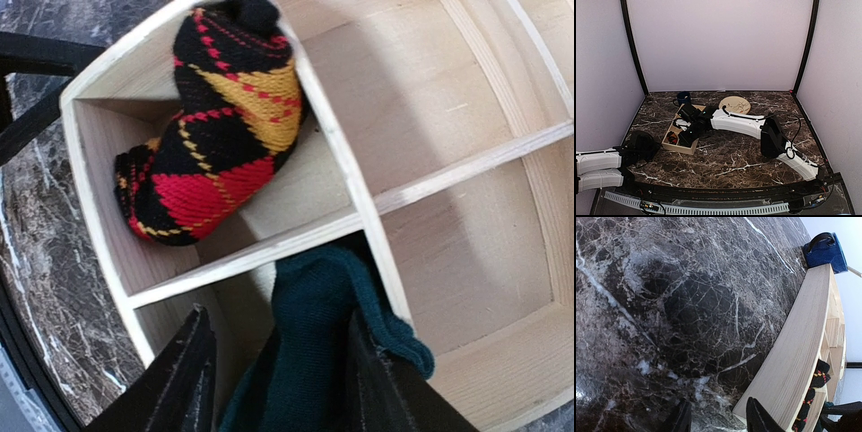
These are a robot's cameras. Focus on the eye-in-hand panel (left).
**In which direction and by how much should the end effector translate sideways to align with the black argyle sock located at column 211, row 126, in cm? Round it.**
2 cm left

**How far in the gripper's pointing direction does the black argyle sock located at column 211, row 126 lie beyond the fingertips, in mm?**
approx. 35 mm

